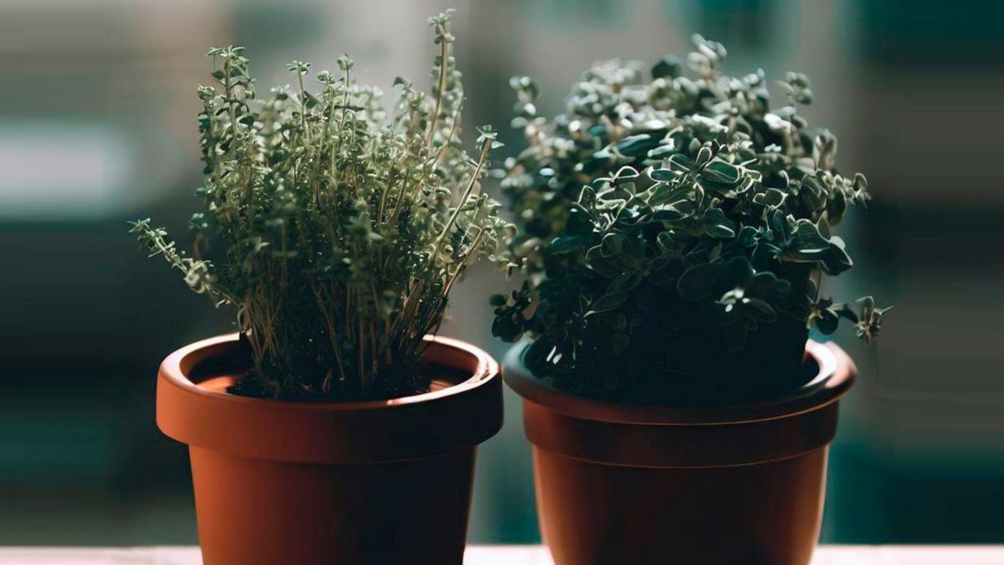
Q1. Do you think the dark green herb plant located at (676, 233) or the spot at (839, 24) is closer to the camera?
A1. The dark green herb plant located at (676, 233).

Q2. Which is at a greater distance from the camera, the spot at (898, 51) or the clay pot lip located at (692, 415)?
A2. The spot at (898, 51).

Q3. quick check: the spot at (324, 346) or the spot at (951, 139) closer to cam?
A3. The spot at (324, 346).

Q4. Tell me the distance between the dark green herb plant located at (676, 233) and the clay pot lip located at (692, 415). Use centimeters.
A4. 7.2 centimetres.

